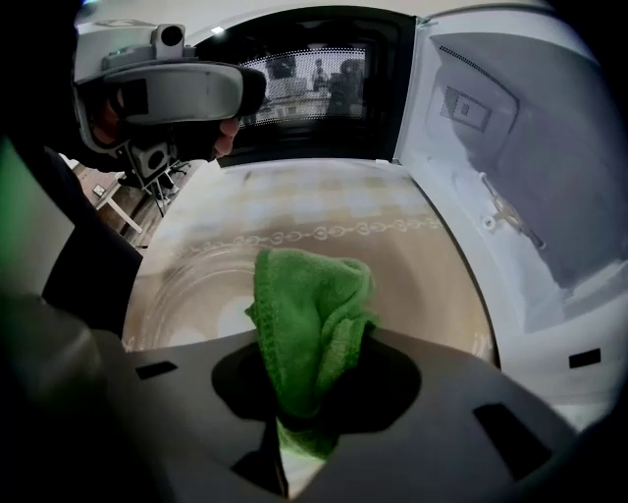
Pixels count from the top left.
The range offset of point (x=407, y=193) beyond point (x=426, y=193) is three centimetres.
The range offset of point (x=441, y=189) beyond the bunched green cloth at (x=312, y=305) is eight centimetres.
The range offset of point (x=441, y=182) beyond point (x=327, y=278) is seven centimetres.
The range offset of point (x=253, y=148) beyond point (x=277, y=236) is six centimetres.
The depth of the desk at (x=323, y=212) is nineteen centimetres.
